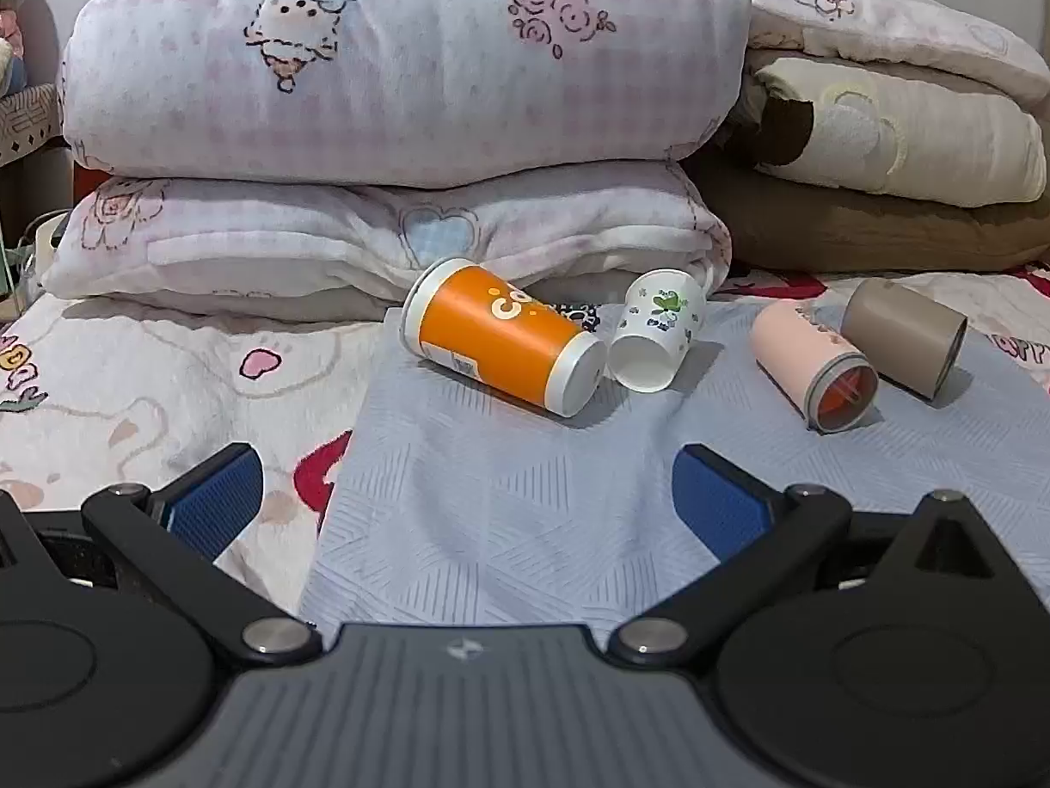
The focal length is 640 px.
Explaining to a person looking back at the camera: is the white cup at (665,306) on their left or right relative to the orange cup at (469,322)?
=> left
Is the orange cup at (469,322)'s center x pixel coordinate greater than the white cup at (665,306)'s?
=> no
